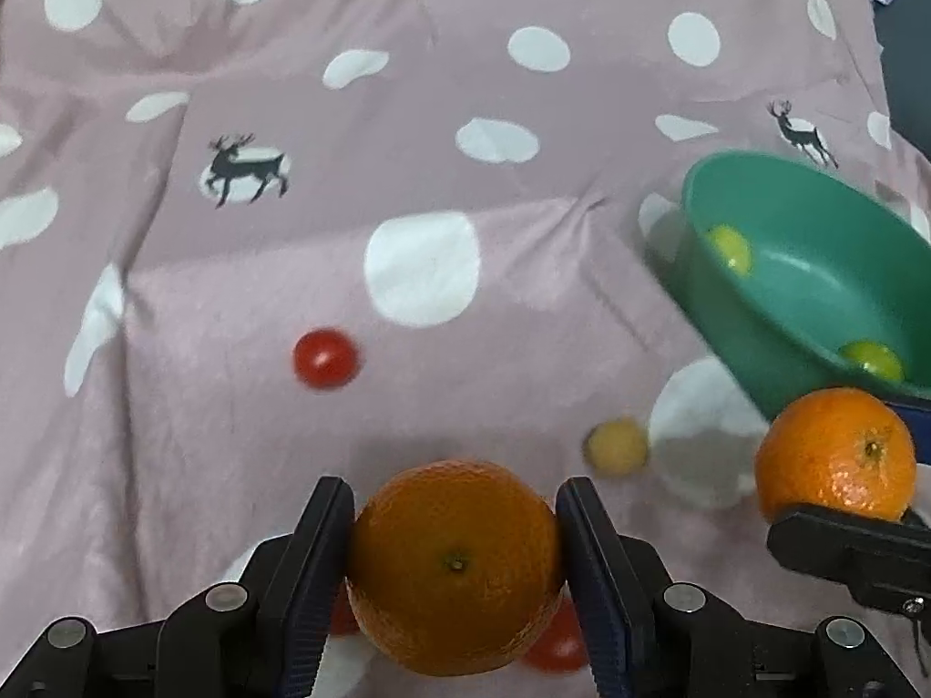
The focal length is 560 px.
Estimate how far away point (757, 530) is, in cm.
20.3
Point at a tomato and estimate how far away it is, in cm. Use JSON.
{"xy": [327, 358], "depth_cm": 25.3}
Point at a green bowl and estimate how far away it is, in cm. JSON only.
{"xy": [838, 268], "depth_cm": 33.6}
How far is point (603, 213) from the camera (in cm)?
32.7
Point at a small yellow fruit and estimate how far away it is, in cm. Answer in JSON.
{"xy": [616, 448], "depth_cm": 23.1}
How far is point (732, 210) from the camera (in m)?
0.335
